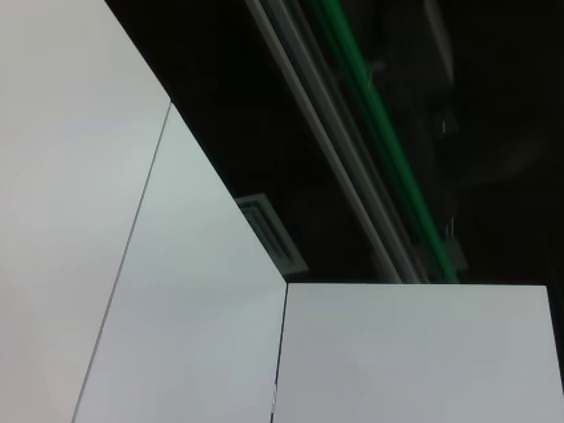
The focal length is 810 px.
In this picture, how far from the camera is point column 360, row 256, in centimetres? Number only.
326.4
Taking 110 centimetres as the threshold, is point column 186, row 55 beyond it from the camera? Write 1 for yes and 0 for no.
1
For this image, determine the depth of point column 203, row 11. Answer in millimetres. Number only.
2454
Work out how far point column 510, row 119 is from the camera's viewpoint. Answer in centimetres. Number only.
288.4
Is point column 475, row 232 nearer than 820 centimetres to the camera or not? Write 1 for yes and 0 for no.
1
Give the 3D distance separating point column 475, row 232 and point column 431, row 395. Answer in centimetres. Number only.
238.0
